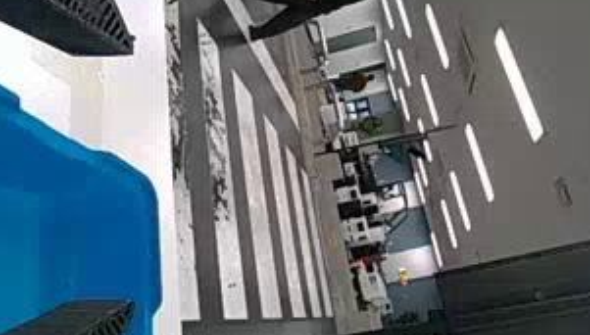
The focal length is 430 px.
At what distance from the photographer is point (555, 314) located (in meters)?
1.379

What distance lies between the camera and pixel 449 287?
4.953ft

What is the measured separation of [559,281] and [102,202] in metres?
1.537

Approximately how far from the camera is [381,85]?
30.850 ft

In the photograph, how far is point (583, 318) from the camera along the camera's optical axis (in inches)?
54.03

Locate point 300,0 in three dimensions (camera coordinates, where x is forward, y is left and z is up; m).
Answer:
(4.480, -0.058, 1.746)

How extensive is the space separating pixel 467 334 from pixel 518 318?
170 mm

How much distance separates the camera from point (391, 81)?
9409 millimetres

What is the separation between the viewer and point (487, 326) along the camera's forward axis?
140.4 centimetres

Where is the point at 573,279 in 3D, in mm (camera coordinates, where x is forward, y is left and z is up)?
(1428, -934, -376)

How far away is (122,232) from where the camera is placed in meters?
0.388

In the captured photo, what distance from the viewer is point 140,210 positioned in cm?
39.5

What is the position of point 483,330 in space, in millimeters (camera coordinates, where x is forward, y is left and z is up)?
(1408, -625, -542)

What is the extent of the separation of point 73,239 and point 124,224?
4.6 cm

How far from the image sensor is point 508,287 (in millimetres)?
1462
